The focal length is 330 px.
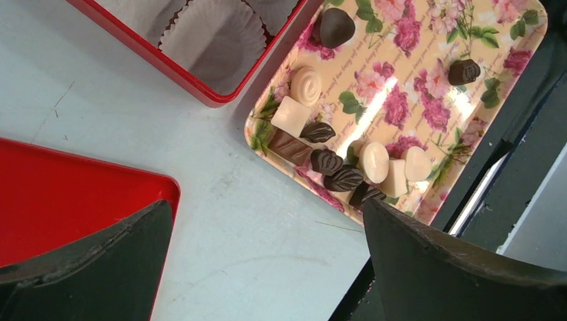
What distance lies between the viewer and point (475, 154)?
366 millimetres

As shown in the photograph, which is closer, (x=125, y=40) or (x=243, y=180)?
(x=125, y=40)

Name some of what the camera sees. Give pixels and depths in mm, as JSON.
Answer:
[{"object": "floral tray", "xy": [481, 25], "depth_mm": 350}, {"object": "red lid", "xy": [34, 202], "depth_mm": 247}]

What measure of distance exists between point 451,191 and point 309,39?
0.22m

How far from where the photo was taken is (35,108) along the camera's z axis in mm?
243

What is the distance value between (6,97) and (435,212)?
388 millimetres

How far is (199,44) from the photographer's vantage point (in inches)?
10.65

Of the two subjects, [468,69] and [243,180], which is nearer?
[243,180]

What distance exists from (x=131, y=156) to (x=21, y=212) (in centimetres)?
9.2

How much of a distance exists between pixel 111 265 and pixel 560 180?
1.607 ft

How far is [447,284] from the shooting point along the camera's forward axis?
0.261 ft

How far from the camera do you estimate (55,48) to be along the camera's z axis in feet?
0.80

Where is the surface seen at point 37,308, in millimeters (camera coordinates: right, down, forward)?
(-47, 28, 61)

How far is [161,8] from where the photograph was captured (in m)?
0.26

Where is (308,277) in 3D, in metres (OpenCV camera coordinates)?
(0.024, 0.114, 0.322)

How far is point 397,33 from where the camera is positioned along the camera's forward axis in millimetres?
321

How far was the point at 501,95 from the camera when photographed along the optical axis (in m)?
0.35
